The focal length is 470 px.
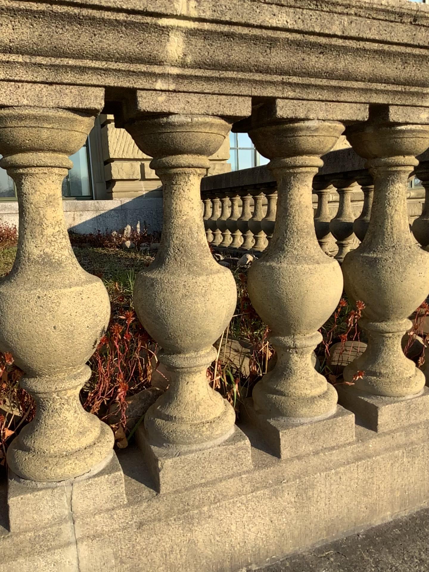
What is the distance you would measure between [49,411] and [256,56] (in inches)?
27.6

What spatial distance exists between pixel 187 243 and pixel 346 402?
0.57 metres

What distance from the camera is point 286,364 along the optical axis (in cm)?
103

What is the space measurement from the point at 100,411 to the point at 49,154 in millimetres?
599

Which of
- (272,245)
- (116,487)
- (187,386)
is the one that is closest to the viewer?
(116,487)

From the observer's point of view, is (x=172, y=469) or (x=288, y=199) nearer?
(x=172, y=469)

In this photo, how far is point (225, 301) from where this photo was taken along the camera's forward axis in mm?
885

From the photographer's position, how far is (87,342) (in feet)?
2.66

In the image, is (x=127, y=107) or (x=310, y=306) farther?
(x=310, y=306)

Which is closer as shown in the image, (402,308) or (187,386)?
(187,386)

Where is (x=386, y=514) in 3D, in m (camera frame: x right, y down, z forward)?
(0.39, 0.53, 1.08)

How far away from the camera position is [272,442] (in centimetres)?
102

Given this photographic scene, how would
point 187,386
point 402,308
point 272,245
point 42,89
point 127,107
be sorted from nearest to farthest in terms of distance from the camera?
point 42,89
point 127,107
point 187,386
point 272,245
point 402,308

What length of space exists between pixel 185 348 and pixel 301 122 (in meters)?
0.48

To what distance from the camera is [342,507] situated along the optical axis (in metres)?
1.02

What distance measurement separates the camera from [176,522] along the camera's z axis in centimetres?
87

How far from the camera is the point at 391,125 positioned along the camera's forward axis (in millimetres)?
984

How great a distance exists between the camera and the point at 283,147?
927 mm

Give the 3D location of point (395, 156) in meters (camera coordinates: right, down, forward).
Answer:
(0.40, -0.27, 1.03)

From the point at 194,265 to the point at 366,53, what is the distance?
0.49 metres

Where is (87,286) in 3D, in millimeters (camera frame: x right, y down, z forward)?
(-212, 11, 795)

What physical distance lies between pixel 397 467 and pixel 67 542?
715 millimetres

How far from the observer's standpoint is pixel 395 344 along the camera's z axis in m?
1.12
